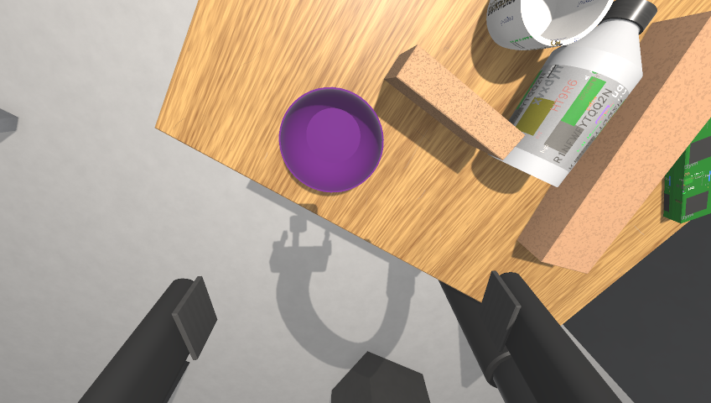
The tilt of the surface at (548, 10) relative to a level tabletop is 0°.
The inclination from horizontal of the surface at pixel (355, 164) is 52°.
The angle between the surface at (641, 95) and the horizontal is 90°.
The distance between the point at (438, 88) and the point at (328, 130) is 11 centimeters.
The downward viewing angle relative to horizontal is 67°.
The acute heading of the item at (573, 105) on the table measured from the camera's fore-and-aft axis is 28°.
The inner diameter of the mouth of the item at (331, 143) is 9 centimeters.
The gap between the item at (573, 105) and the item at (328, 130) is 10 centimeters.
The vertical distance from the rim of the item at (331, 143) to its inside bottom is 4 centimeters.
